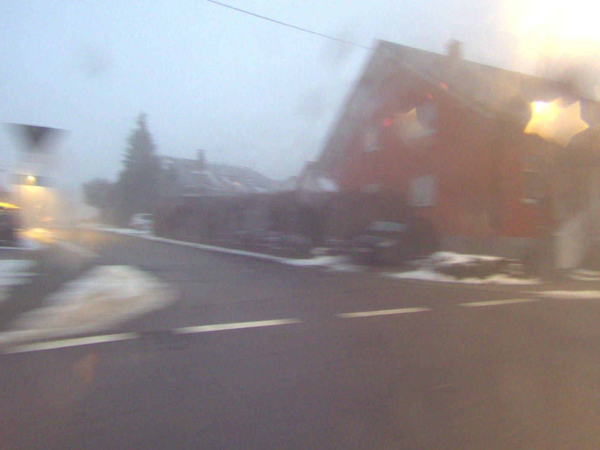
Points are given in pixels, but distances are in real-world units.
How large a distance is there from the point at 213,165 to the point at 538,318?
53.8ft

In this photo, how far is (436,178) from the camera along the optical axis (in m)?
17.1

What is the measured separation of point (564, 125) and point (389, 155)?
6656 mm

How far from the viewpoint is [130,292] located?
6.77 metres

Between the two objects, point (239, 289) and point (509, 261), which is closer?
point (239, 289)

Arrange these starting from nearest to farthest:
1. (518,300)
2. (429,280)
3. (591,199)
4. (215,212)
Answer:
(518,300)
(429,280)
(591,199)
(215,212)

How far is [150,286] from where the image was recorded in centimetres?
772

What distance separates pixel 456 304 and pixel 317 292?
97.1 inches

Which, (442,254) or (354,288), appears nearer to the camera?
(354,288)

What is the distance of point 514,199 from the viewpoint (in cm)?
1567

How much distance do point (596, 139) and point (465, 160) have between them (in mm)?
6278

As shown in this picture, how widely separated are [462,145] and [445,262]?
6.61 metres

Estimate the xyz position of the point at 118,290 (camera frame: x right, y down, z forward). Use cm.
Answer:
(-293, 102, 654)

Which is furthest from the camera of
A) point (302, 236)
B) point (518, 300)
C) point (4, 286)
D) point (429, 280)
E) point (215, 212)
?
point (215, 212)

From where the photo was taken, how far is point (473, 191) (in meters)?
15.5

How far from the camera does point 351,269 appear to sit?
39.2 ft

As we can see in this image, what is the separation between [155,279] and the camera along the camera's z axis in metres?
8.66

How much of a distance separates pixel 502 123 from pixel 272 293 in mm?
11888

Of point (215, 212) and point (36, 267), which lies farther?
point (215, 212)

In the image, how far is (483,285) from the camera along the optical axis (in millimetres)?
10196

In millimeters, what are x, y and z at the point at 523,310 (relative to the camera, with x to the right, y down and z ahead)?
(3763, 1403, 7463)

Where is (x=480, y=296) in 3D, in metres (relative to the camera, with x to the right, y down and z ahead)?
(3.52, 1.35, 8.60)

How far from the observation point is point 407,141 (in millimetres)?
18704
